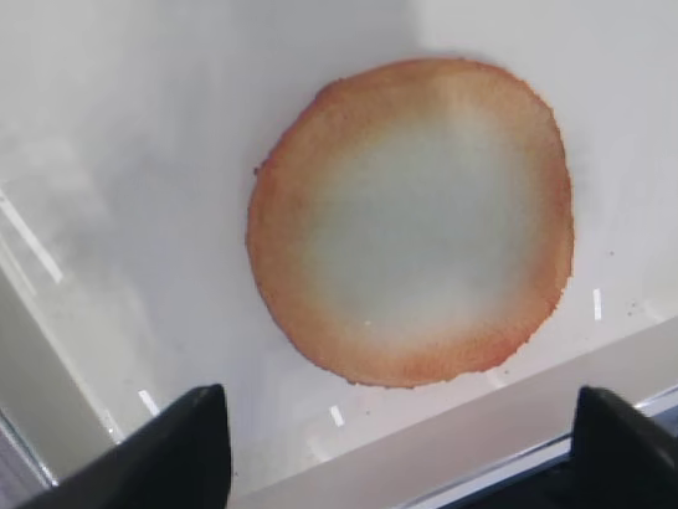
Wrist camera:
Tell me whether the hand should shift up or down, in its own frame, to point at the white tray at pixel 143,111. You'd move up.
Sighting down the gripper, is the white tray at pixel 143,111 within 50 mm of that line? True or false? False.
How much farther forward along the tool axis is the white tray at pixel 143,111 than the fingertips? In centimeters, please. About 5.2 cm, forward only.
